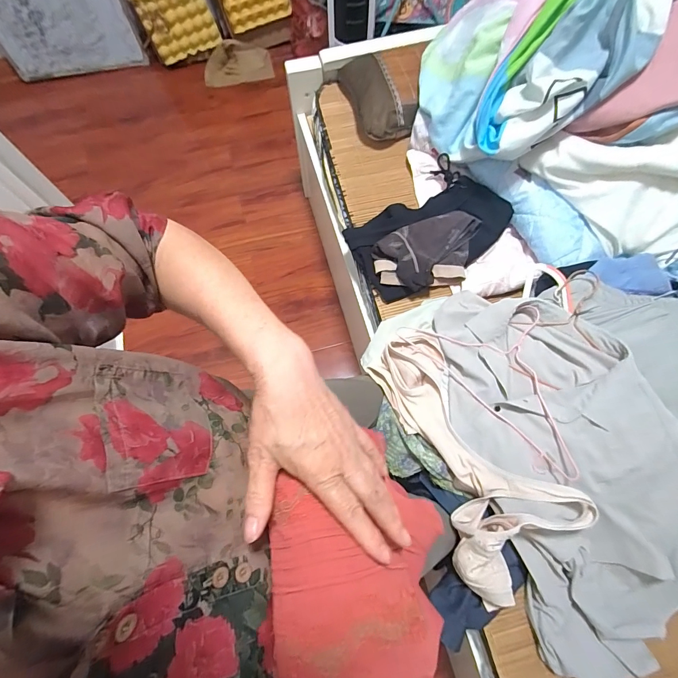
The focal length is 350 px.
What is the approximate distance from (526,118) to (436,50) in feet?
1.34

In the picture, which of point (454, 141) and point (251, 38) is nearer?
point (454, 141)

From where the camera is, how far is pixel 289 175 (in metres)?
1.44

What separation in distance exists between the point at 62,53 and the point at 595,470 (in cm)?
248.8

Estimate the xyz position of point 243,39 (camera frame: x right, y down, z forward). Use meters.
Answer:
(-0.451, -1.421, 1.651)

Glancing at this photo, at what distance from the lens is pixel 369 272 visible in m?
0.79

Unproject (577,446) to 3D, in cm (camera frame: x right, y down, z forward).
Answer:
(39.7, 17.9, 58.0)

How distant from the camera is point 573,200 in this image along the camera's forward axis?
724 mm

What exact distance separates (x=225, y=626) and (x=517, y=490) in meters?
0.49

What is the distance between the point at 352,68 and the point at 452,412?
0.97 meters

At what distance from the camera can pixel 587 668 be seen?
0.53 metres

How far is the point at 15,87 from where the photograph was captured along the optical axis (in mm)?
1650

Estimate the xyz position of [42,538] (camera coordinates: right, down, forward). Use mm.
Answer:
(-148, 100, 174)

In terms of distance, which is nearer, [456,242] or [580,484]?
[580,484]

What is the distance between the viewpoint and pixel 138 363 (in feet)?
0.86

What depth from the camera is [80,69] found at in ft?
5.39

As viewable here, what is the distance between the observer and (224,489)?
0.28 metres

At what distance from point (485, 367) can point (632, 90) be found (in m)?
0.54

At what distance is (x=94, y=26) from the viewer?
1561 millimetres

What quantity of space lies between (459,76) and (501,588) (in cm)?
101.5

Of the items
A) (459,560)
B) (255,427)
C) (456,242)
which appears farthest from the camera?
(456,242)

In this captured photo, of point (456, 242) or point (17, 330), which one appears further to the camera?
point (456, 242)

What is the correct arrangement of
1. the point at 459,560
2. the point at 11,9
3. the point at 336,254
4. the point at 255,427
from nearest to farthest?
the point at 255,427, the point at 459,560, the point at 336,254, the point at 11,9
